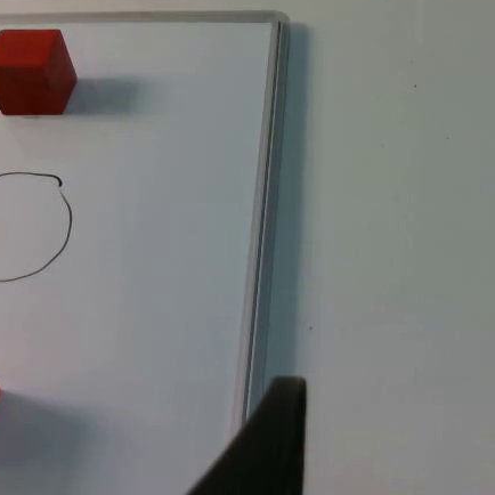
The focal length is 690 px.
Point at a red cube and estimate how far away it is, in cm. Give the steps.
Pixel: (30, 72)
Endpoints: (28, 30), (30, 115)
Apparent size = √((30 − 28)² + (115 − 30)²) = 85 px
True size ≈ 6.7 cm
Distance from the camera = focal length × true size ÷ apparent size = 690 × 6.7 ÷ 85 = 54.4 cm
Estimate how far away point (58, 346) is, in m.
0.436
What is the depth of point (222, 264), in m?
0.475
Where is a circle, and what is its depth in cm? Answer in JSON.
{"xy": [15, 227], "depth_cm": 49.8}
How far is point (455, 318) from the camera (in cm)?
44.7
